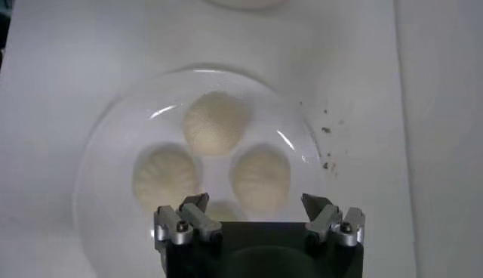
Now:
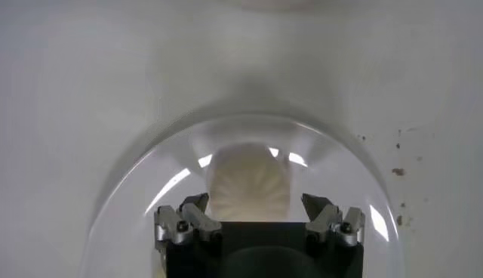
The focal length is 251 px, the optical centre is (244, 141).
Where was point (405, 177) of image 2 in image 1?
[332, 135]
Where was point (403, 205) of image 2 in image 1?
[329, 154]
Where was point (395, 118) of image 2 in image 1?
[324, 92]
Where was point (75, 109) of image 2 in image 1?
[86, 57]
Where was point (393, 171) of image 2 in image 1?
[322, 129]
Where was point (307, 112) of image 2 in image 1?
[260, 80]
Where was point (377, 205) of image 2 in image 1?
[307, 147]
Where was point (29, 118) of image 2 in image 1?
[49, 60]
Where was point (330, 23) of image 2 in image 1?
[279, 23]
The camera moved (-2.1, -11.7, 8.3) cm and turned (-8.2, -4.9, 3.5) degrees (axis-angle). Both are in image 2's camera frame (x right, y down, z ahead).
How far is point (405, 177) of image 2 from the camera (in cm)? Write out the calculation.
Same point in image 1: (332, 135)
Lens distortion: small
Without the rotation = (332, 135) rotated by (8.2, 4.9, -3.5) degrees = (357, 91)
Disparity in y = 91 − 177 = -86 px
Pixels from centre = 91 − 141 = -50 px
Depth = (focal length × move down − pixels from centre × move ahead) / disparity = (251 × (-11.7) − (-50) × 8.3) / (-86) = (-2936.7 − (-415)) / (-86) = -2521.7 / (-86) = 29.3 cm
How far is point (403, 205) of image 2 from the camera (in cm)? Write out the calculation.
Same point in image 1: (329, 154)
Lens distortion: small
Without the rotation = (329, 154) rotated by (8.2, 4.9, -3.5) degrees = (354, 112)
Disparity in y = 112 − 205 = -93 px
Pixels from centre = 112 − 141 = -29 px
Depth = (focal length × move down − pixels from centre × move ahead) / disparity = (251 × (-11.7) − (-29) × 8.3) / (-93) = (-2936.7 − (-240.7)) / (-93) = -2696 / (-93) = 29.0 cm
